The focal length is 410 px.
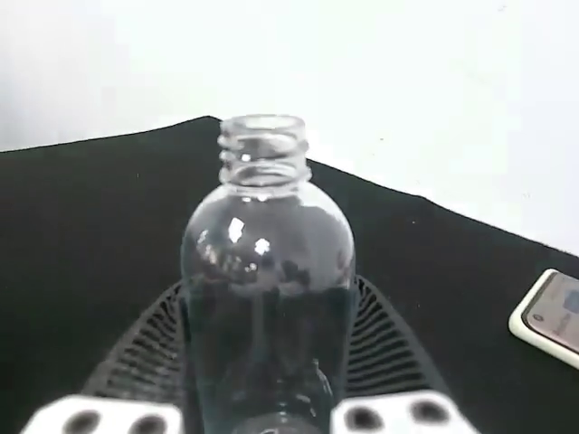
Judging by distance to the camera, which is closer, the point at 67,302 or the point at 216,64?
the point at 67,302

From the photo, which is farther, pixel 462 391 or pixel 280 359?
pixel 462 391

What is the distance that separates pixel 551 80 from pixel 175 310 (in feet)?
1.03

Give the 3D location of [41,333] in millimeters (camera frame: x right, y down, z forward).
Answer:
(-99, 49, 168)

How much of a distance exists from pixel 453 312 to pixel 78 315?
176 mm

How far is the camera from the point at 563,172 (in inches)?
12.09

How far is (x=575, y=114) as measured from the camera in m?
0.29

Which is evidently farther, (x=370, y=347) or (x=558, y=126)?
(x=558, y=126)

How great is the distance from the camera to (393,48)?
36.4 cm

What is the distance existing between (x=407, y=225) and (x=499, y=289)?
0.231 feet

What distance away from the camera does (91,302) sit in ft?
0.61

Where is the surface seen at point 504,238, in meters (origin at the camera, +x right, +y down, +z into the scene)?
(0.152, 0.018, 0.286)

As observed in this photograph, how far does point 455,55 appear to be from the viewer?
33.2cm

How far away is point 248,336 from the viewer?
10.7 cm

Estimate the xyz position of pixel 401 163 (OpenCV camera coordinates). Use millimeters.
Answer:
(110, -46, 388)

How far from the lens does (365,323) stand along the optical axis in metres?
0.10

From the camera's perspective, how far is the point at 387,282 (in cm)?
22.2

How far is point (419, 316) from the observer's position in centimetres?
20.1

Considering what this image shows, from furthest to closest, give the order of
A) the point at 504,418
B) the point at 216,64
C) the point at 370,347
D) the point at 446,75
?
the point at 216,64 > the point at 446,75 > the point at 504,418 > the point at 370,347

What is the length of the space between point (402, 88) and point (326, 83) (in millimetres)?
84

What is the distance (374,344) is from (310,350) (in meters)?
0.02

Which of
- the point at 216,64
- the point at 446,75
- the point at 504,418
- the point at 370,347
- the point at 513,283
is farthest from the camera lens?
the point at 216,64
